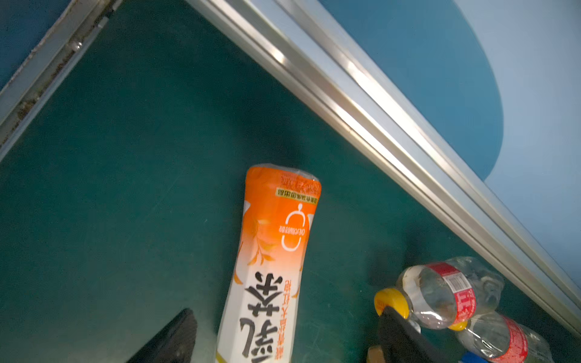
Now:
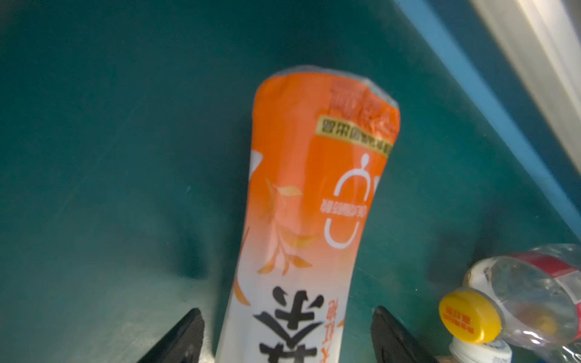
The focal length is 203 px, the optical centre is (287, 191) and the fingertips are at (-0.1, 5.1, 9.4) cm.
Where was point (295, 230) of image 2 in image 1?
[266, 241]
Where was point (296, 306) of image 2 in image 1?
[267, 282]
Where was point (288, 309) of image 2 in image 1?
[263, 283]
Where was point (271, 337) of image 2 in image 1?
[254, 300]
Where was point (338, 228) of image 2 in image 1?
[289, 240]
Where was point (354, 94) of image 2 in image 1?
[291, 178]
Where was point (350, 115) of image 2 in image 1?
[290, 187]
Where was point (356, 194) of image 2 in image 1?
[297, 223]
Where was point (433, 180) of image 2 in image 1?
[367, 214]
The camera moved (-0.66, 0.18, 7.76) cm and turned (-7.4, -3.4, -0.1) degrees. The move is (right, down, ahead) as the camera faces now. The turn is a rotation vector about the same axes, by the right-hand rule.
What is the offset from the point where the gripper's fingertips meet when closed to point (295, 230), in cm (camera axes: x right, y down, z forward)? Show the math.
Same point in image 1: (266, 241)
Lens distortion: small, but non-square pixels can throw off triangulation
Estimated depth ≈ 8.0 cm
Right of the camera = (x - centre x) · depth / focal length = (295 - 287) · 8.0 / 203 = 0.3 cm
Down from the camera = (y - centre y) · depth / focal length = (230 - 191) · 8.0 / 203 = 1.5 cm
From the fingertips = (right, down, depth) - fingertips = (0.3, 1.5, 8.0) - (-0.1, 5.1, 9.4) = (0.4, -3.6, -1.4) cm
Would closing now pinch that exact spot? no
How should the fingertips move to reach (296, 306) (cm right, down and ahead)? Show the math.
Same point in image 1: (267, 282)
Lens distortion: small, but non-square pixels can throw off triangulation
Estimated depth ≈ 8.2 cm
Right of the camera ≈ 0.4 cm
Down from the camera ≈ 4.3 cm
From the fingertips = (right, down, depth) - fingertips = (0.4, 4.3, 8.2) - (-0.1, 5.1, 9.4) = (0.5, -0.8, -1.2) cm
Would closing now pinch that exact spot? maybe
